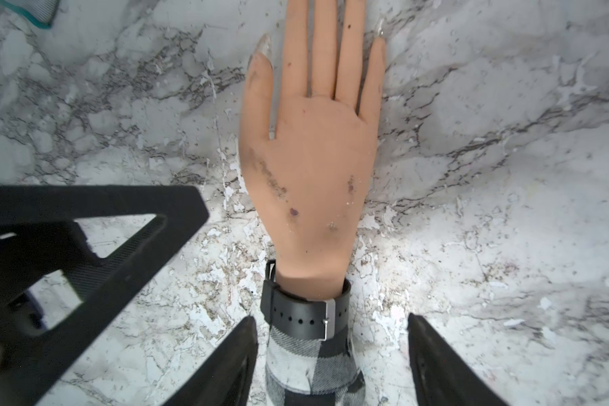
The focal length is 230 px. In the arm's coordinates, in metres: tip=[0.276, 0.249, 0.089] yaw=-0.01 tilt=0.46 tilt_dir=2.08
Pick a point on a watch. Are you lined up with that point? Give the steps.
Watch: pixel (305, 319)
Spot straight below the gripper: (353, 264)
Offset right in the image ≈ -0.021 m
Offset up in the image ≈ -0.015 m
Image right, in the arm's axes = (cos(yaw), sin(yaw)) = (cos(-0.01), sin(-0.01)) = (1.000, -0.010)
Image up, in the arm's axes = (-sin(yaw), cos(yaw)) = (0.010, 1.000)
Move = offset right · image right + offset up · image up = -0.021 · (1.000, -0.010) + (-0.015) · (0.010, 1.000) = (-0.021, -0.015) m
Target = tip + move = (0.276, 0.249) + (-0.021, -0.015) = (0.255, 0.234) m
Length of the move = √((-0.021)² + (-0.015)²) = 0.026 m
Lined up (within 0.02 m)? 0.026 ≥ 0.02, so no
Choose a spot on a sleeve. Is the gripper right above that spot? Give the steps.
Sleeve: pixel (314, 375)
Spot straight below the gripper: (353, 264)
Offset right in the image ≈ -0.016 m
Offset up in the image ≈ -0.047 m
Image right, in the arm's axes = (cos(yaw), sin(yaw)) = (cos(-0.01), sin(-0.01)) = (1.000, -0.010)
Image up, in the arm's axes = (-sin(yaw), cos(yaw)) = (0.010, 1.000)
Move = offset right · image right + offset up · image up = -0.016 · (1.000, -0.010) + (-0.047) · (0.010, 1.000) = (-0.016, -0.047) m
Target = tip + move = (0.276, 0.249) + (-0.016, -0.047) = (0.260, 0.202) m
Length of the move = √((-0.016)² + (-0.047)²) = 0.050 m
Lined up (within 0.02 m)? 0.050 ≥ 0.02, so no
